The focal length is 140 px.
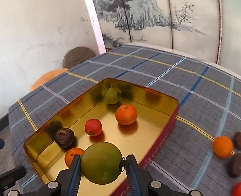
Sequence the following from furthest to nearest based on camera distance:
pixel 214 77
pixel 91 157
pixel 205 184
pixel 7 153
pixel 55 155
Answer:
1. pixel 7 153
2. pixel 214 77
3. pixel 55 155
4. pixel 205 184
5. pixel 91 157

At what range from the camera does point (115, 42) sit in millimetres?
1623

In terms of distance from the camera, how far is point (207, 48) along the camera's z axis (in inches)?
29.52

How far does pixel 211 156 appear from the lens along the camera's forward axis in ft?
0.60

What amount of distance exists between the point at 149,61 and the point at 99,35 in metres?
1.48

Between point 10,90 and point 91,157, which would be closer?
point 91,157

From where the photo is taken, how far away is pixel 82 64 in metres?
0.56

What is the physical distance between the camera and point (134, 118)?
247 millimetres

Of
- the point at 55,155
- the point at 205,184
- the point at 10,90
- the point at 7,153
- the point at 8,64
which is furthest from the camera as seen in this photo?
the point at 10,90

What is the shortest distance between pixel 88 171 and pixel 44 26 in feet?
5.57

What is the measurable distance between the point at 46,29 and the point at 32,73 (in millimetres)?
553

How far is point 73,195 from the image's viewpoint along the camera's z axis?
0.06 metres

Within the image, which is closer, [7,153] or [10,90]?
[7,153]

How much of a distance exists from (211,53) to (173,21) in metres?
0.42

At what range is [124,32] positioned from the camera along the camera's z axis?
1434 millimetres

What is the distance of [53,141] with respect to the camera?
0.24 meters

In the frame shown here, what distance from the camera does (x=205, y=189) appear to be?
0.14 metres

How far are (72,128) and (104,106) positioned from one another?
89 millimetres

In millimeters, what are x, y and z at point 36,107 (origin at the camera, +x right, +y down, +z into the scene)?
(-252, 20, 361)

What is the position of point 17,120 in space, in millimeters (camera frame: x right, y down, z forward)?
(-307, 55, 328)

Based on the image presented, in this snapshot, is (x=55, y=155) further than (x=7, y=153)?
No

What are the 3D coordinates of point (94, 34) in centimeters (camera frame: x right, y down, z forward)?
(-31.9, -89.6, 175.1)

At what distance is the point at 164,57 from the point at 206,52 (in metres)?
0.51
